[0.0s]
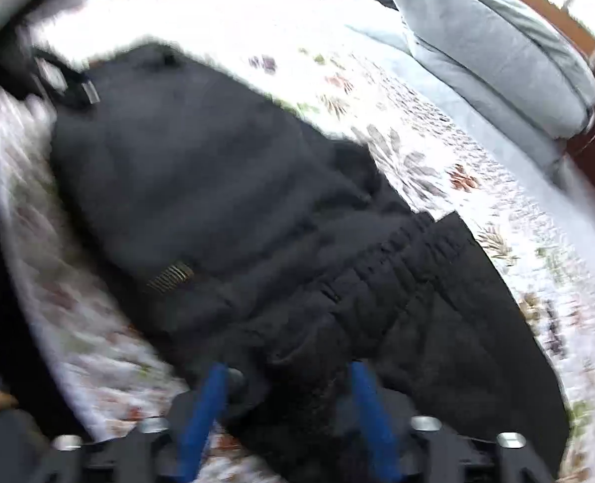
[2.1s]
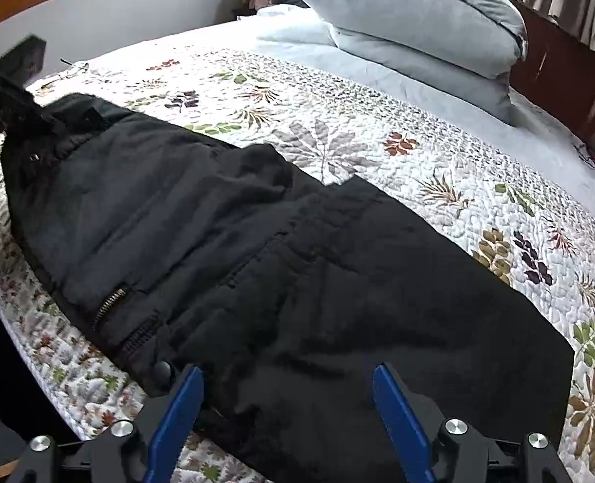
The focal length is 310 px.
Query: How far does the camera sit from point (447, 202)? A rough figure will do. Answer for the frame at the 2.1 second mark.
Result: 37 cm.
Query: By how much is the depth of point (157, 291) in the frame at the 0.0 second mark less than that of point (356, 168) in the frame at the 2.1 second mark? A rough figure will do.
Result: 24 cm.
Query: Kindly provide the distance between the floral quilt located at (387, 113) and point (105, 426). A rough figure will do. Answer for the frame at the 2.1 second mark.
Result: 67 cm.
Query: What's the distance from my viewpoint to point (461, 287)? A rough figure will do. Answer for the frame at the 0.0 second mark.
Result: 19 cm.
